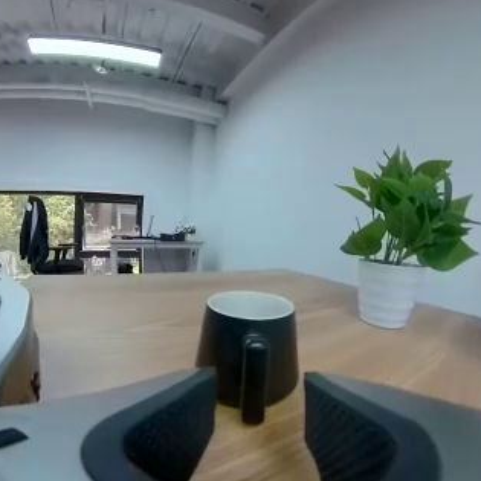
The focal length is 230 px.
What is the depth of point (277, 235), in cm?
166.8
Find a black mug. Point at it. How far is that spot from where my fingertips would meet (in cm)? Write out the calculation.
Where the fingertips would meet: pixel (245, 369), depth ≈ 10.7 cm
Black mug: pixel (249, 341), depth ≈ 12.8 cm
Ahead = object depth − fingertip depth = 12.8 − 10.7 = 2.1 cm
Right of the fingertips ≈ 0.1 cm
Down from the fingertips ≈ -0.7 cm
Distance = √(ahead² + right² + down²) = √(2.1² + 0.1² + (-0.7)²) = 2.2 cm
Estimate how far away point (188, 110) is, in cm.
243.5
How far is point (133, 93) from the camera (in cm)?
205.7
